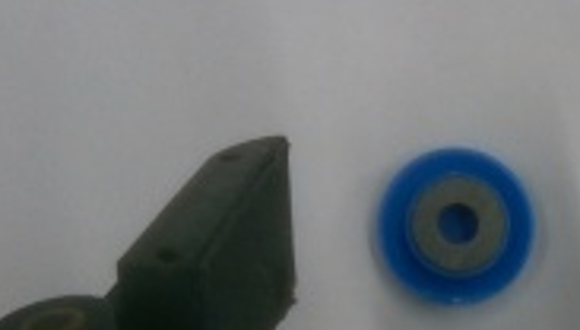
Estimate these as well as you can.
Operator: the spot at pixel <537, 214> vs the spot at pixel <7, 58>, which is further away
Robot: the spot at pixel <7, 58>
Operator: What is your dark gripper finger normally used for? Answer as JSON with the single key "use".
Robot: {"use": "gripping objects"}
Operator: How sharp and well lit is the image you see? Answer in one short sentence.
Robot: The image is blurry and rather dimly lit.
Operator: Which of these is closer to the viewer: the blue disc at <457, 226> or the spot at pixel <210, 283>?
Robot: the spot at pixel <210, 283>
Operator: Give the depth of the spot at pixel <499, 30> relative to the camera. Give it in cm. Round it. Spell it out.
Robot: fourteen centimetres
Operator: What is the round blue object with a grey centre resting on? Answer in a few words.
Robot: a plain pale surface
